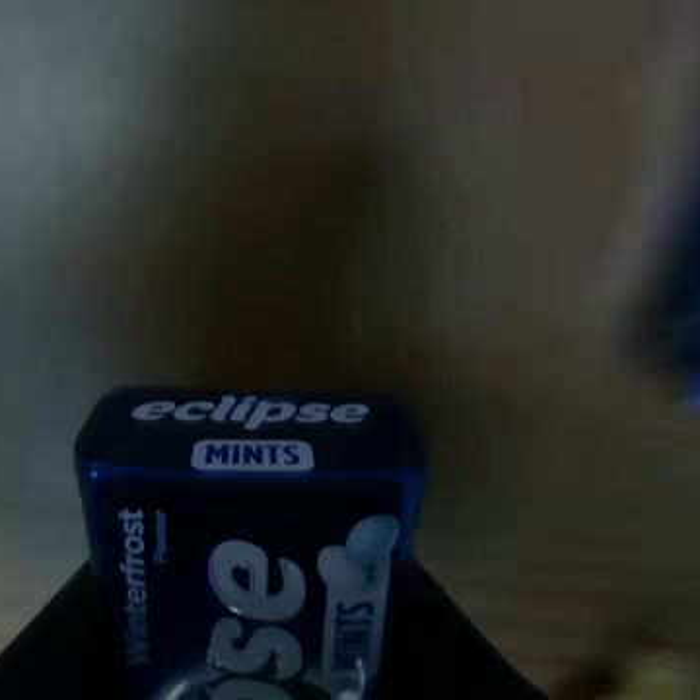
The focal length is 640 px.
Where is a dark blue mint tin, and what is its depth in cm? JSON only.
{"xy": [251, 467], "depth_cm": 6.0}
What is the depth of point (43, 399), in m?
0.117
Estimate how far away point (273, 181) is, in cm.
10.6
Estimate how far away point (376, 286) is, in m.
0.113
